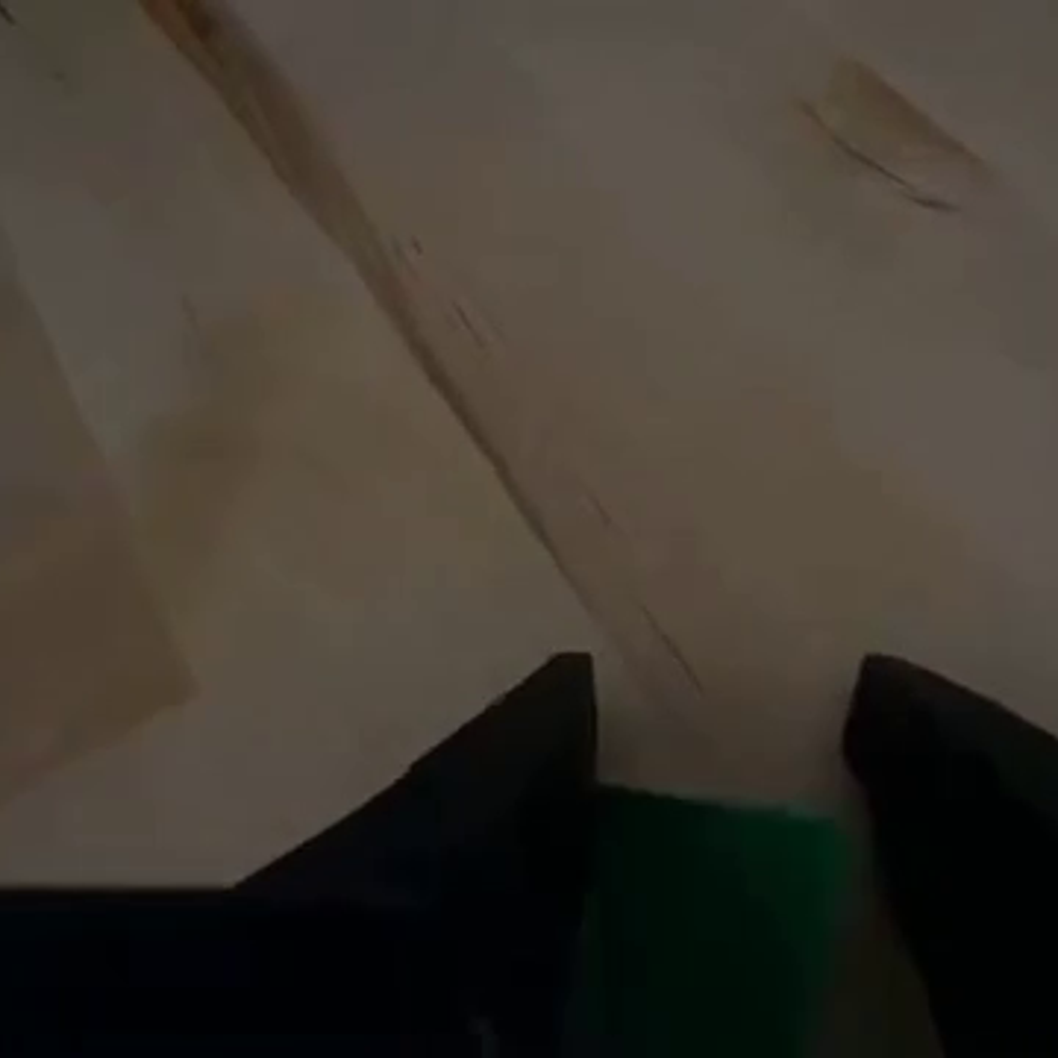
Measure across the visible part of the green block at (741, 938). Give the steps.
True size ≈ 2.2 cm
Endpoints: (585, 920), (833, 950)
Size in the image = √((833 − 585)² + (950 − 920)²) = 250 px
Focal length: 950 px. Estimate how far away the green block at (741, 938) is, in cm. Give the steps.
Distance from the camera = focal length × true size / size in the image = 950 × 2.2 / 250 = 8.4 cm
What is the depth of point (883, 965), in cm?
8.5
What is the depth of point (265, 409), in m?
0.115
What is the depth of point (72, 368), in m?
0.126
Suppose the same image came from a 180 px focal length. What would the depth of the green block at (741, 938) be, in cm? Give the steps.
Distance from the camera = focal length × true size / size in the image = 180 × 2.2 / 250 = 1.6 cm
